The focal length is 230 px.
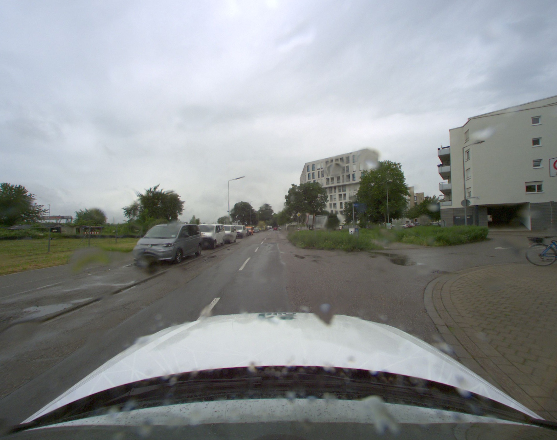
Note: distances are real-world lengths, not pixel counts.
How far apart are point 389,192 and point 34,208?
91959 mm

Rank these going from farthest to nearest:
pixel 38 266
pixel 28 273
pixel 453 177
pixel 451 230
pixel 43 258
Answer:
pixel 453 177 > pixel 451 230 > pixel 43 258 > pixel 38 266 > pixel 28 273

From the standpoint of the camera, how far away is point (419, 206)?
147 ft

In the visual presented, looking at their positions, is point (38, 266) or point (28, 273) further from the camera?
point (38, 266)

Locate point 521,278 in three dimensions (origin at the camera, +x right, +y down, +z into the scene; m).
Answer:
(6.18, 1.47, 6.00)

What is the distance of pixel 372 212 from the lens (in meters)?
54.8

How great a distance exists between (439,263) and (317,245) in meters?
8.13

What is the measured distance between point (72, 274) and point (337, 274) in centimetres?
949

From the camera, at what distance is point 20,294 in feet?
19.5

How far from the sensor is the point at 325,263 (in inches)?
366

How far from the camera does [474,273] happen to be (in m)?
6.81

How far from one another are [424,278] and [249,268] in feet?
17.6

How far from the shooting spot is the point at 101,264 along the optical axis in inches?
411

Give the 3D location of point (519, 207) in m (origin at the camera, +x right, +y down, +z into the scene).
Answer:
(39.42, -2.05, 38.82)

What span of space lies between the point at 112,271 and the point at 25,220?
7918 cm

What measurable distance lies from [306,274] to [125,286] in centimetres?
535

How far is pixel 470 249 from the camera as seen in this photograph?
12077 millimetres

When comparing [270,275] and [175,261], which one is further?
[175,261]

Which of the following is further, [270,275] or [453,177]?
[453,177]

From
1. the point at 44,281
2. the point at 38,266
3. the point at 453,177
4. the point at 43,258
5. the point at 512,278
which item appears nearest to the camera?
the point at 512,278

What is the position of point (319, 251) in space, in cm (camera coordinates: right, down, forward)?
(240, 185, 1373)

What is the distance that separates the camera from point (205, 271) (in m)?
8.84

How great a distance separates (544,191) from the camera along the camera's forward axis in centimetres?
3033
